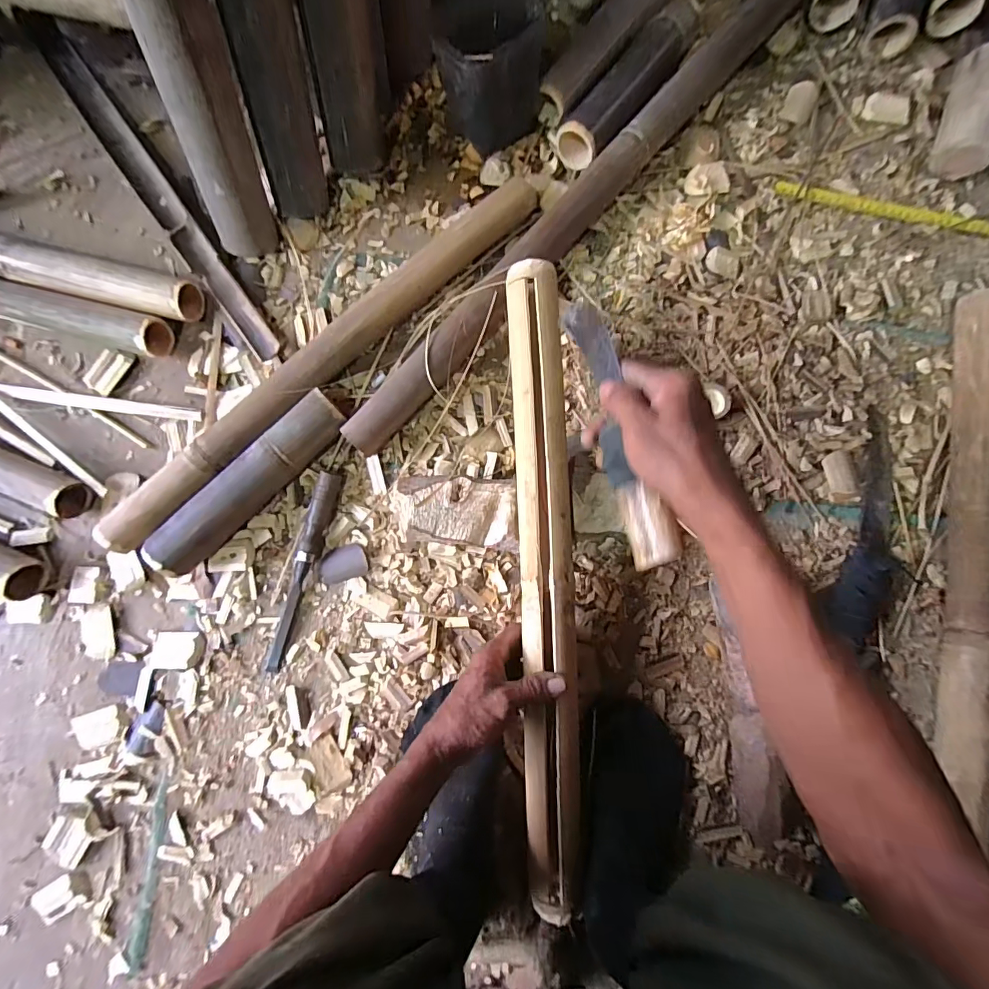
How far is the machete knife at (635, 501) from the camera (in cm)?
36.9
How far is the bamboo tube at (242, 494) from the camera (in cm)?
54.7
